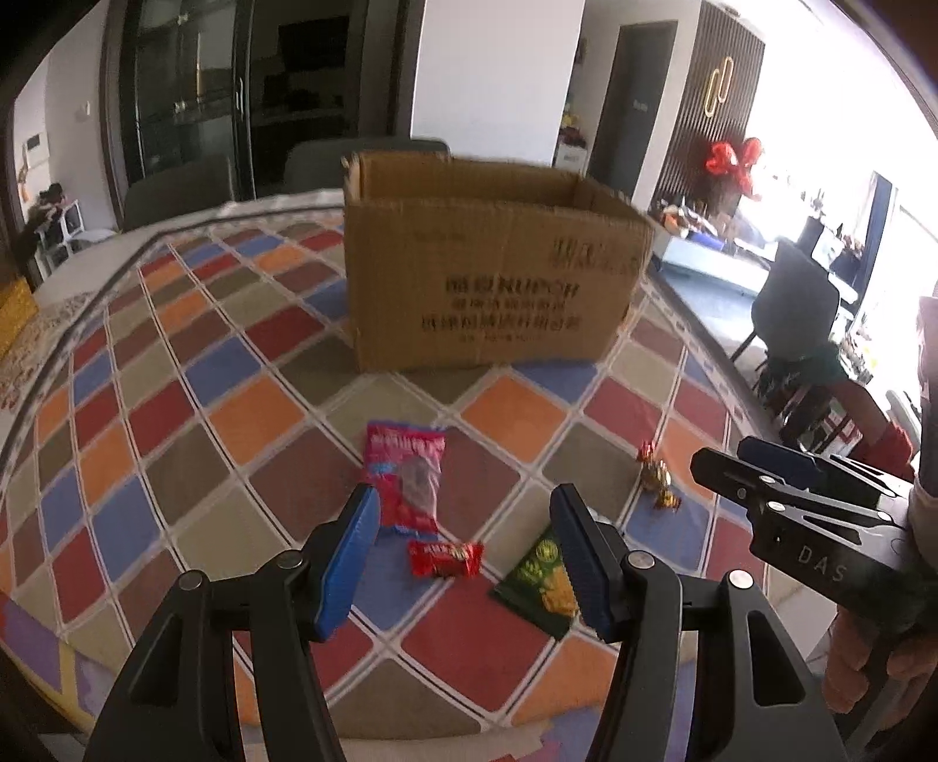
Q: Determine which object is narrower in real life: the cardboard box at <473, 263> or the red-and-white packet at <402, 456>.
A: the red-and-white packet
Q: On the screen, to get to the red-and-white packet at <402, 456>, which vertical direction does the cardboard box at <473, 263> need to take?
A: down
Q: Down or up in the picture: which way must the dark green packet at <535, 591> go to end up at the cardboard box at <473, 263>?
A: up
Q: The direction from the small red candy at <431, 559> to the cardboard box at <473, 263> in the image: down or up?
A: up
